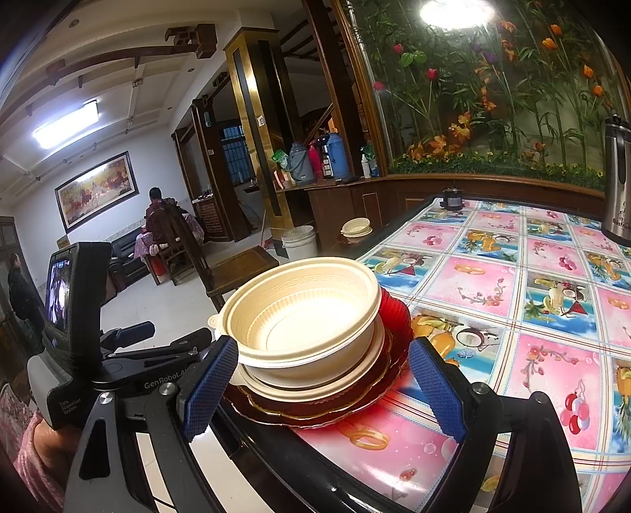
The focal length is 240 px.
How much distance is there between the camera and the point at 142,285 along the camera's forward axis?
3.125 metres

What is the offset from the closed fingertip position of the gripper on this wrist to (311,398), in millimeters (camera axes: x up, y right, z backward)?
(-57, -9, -33)

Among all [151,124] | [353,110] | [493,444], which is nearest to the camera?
[493,444]

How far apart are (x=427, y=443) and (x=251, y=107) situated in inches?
100.25

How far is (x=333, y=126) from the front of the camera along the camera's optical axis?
70.30 inches

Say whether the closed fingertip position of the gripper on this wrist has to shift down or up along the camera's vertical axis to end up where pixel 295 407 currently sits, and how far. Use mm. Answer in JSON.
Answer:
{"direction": "down", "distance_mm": 72}

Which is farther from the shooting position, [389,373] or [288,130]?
[288,130]

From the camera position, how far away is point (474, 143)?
1042 millimetres

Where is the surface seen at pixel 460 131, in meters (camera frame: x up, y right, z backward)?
(0.787, 0.781, -1.041)

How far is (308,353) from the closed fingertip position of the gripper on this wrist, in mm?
27

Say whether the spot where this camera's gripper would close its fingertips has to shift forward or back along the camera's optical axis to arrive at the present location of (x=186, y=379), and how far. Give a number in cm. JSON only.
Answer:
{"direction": "back", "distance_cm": 5.4}

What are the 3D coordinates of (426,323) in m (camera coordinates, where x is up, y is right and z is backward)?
(-0.062, 0.125, -0.269)

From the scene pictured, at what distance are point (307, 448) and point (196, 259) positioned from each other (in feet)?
3.584

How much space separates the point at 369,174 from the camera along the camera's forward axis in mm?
1585

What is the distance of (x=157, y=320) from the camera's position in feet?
6.548

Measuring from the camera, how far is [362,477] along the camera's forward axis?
0.132 meters

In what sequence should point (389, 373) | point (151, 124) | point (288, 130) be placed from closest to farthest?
point (389, 373) < point (288, 130) < point (151, 124)

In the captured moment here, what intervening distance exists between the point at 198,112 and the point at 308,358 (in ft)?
13.647

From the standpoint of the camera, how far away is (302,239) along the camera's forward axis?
200.9cm

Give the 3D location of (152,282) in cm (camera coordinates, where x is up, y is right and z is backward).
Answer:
(-16.6, -260.9, -309.1)

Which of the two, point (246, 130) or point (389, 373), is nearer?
point (389, 373)

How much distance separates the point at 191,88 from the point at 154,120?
1.409 meters

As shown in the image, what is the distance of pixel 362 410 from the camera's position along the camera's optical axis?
18.8cm

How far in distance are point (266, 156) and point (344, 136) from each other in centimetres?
88.4

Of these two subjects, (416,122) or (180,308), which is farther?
(180,308)

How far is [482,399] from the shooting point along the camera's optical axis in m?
0.062

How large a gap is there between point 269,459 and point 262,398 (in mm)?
58
